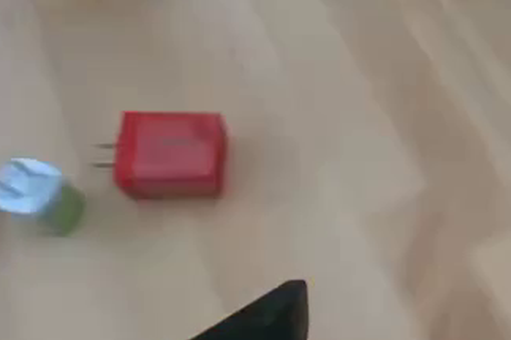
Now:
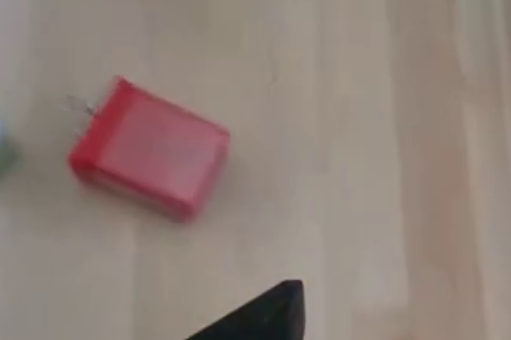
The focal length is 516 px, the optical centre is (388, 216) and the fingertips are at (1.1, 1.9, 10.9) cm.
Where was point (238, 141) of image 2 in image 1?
[231, 119]
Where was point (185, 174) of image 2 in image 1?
[199, 157]
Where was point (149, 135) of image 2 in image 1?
[160, 141]
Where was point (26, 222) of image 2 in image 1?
[110, 242]
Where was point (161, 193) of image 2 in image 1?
[186, 177]
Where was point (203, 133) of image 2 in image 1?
[200, 123]
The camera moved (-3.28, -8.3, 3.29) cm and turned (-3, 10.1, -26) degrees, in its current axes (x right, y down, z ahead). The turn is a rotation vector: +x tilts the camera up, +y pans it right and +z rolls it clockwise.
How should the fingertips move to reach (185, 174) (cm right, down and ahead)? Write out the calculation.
In image 1: (199, 157)
Lens distortion: small
Corrected for the turn = (199, 157) rotated by (3, -10.1, 26) degrees = (145, 19)
Disparity in y = 19 − 174 = -155 px
Pixels from centre = 19 − 216 = -197 px
Depth = (focal length × move down − pixels from centre × move ahead) ÷ disparity = (516 × (-8.3) − (-197) × 3.29) ÷ (-155) = (-4282.8 − (-648.13)) ÷ (-155) = -3634.67 ÷ (-155) = 23.4 cm
Right of the camera = (x − centre x) × depth ÷ focal length = (185 − 388) × 23.4 ÷ 516 = -9.2 cm
Down from the camera = (y − centre y) × depth ÷ focal length = (174 − 216) × 23.4 ÷ 516 = -1.9 cm
Offset = (right, down, depth) − fingertips = (-9.2, -1.9, 23.4) − (1.1, 1.9, 10.9) = (-10.3, -3.8, 12.5) cm
Between the fingers? no
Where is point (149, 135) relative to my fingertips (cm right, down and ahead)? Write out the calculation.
In image 1: (160, 141)
Lens distortion: small
Corrected for the turn = (160, 141) rotated by (3, -10.1, 26) degrees = (111, -19)
Disparity in y = -19 − 135 = -154 px
Pixels from centre = -19 − 216 = -235 px
Depth = (focal length × move down − pixels from centre × move ahead) ÷ disparity = (516 × (-8.3) − (-235) × 3.29) ÷ (-154) = (-4282.8 − (-773.15)) ÷ (-154) = -3509.65 ÷ (-154) = 22.8 cm
Right of the camera = (x − centre x) × depth ÷ focal length = (149 − 388) × 22.8 ÷ 516 = -10.6 cm
Down from the camera = (y − centre y) × depth ÷ focal length = (135 − 216) × 22.8 ÷ 516 = -3.6 cm
Offset = (right, down, depth) − fingertips = (-10.6, -3.6, 22.8) − (1.1, 1.9, 10.9) = (-11.7, -5.5, 11.9) cm
Between the fingers? no
